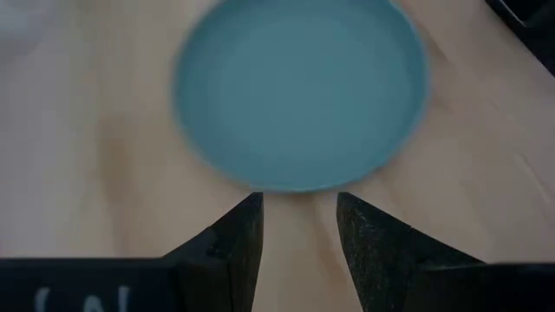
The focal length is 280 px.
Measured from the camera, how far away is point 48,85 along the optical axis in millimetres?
252

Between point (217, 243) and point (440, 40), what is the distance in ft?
0.84

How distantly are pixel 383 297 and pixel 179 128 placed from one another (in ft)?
0.59

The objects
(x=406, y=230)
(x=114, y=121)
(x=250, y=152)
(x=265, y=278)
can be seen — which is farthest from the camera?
(x=114, y=121)

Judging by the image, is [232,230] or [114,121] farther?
[114,121]

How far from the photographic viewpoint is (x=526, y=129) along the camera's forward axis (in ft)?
0.66

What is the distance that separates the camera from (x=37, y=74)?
0.844 feet

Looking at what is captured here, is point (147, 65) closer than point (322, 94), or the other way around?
point (322, 94)

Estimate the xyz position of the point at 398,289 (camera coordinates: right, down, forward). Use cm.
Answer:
(2.7, 3.0, 6.4)

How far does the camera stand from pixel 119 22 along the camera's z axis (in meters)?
0.27

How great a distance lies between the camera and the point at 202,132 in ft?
0.70

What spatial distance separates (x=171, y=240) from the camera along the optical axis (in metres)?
0.19

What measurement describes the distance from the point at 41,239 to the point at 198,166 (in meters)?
0.12

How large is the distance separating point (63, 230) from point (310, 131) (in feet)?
0.64

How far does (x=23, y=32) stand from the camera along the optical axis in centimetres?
27.8

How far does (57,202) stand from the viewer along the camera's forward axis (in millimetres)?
210

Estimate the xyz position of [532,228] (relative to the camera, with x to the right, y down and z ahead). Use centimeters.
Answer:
(16.2, 4.5, 17.8)

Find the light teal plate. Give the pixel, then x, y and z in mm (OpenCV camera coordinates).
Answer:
[299,90], at (16, -55, 226)
